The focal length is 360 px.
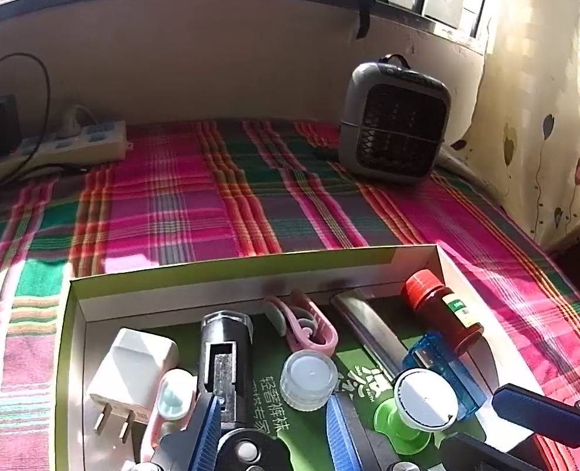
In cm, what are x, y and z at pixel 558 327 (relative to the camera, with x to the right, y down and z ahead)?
(24.7, 6.8, 25.5)

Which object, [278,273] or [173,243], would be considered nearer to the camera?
[278,273]

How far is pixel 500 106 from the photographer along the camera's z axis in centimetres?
52.5

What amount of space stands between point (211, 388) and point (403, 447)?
0.326 feet

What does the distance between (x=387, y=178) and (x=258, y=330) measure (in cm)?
26.2

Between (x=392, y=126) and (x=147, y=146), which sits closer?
(x=392, y=126)

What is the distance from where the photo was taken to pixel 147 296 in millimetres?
189

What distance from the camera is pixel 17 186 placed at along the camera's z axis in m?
0.303

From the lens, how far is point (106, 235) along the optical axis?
254 millimetres

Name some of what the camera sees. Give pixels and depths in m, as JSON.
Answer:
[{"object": "pink clip", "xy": [307, 321], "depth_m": 0.195}, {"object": "black flashlight", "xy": [226, 361], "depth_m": 0.158}, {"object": "red bottle", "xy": [445, 309], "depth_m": 0.200}, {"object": "silver case", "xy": [370, 323], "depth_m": 0.205}, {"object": "white charger plug", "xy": [133, 366], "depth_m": 0.147}, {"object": "grey fan heater", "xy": [394, 125], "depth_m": 0.366}]

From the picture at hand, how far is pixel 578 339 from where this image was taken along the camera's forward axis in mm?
248

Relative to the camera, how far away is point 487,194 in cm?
47.5

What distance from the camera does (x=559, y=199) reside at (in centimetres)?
48.2

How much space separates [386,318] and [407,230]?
0.415 ft

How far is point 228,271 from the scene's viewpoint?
19.9 centimetres

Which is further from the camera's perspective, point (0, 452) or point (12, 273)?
point (12, 273)

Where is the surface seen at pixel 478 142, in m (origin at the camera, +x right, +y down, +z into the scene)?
(0.332, -0.180, 0.568)

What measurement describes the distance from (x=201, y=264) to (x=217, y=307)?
0.030 meters
